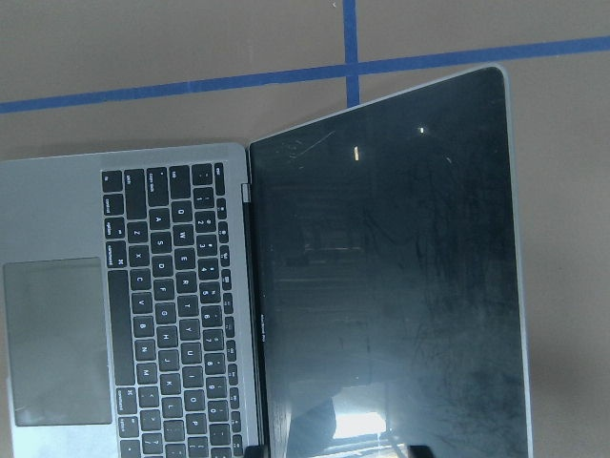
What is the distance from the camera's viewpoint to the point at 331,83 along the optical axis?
35.0 centimetres

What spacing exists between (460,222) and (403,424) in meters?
0.144

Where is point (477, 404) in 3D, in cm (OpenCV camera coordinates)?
(11.1, 11.2, 28.6)

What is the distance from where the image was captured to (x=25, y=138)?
15.94 inches

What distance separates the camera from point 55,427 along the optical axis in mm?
374

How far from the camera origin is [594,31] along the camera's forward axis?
31.3cm

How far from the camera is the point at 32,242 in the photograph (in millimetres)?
380

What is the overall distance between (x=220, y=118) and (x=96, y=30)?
14.4 centimetres

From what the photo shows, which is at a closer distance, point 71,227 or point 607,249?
point 607,249

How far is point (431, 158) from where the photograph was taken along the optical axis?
0.288m

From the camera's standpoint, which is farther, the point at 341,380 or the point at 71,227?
the point at 71,227

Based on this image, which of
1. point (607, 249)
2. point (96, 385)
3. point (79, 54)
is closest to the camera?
point (607, 249)

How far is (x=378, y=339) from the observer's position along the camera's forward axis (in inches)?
12.14

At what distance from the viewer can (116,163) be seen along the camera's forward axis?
370mm

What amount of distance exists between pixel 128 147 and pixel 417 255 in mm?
261

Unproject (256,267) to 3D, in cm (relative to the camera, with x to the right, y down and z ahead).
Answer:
(-3.7, 2.9, 34.3)

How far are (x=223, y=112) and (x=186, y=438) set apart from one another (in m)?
0.267

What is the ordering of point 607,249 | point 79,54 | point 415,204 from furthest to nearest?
point 79,54, point 607,249, point 415,204

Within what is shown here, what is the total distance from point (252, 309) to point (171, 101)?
0.620ft

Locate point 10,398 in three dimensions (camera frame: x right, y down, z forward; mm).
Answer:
(-258, 146, 384)

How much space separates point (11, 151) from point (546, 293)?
47.0 cm

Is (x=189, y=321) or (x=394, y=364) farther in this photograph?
(x=189, y=321)

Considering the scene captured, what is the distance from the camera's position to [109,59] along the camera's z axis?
1.274 feet
